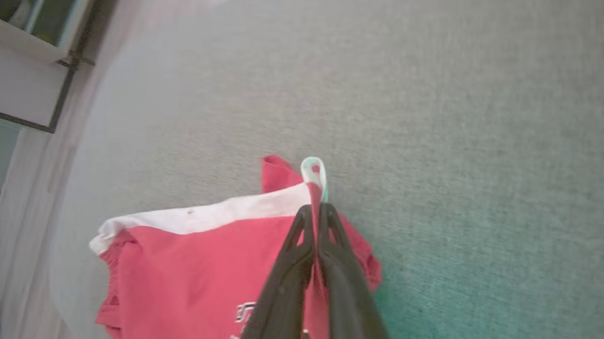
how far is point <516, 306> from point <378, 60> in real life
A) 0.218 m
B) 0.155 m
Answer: B) 0.155 m
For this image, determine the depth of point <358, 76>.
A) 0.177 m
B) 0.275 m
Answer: A) 0.177 m
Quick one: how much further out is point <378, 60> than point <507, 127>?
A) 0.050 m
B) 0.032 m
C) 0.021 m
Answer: A) 0.050 m
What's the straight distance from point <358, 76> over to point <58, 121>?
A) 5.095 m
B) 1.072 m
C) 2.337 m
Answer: C) 2.337 m
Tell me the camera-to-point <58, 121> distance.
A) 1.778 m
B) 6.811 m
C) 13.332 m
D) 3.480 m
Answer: A) 1.778 m
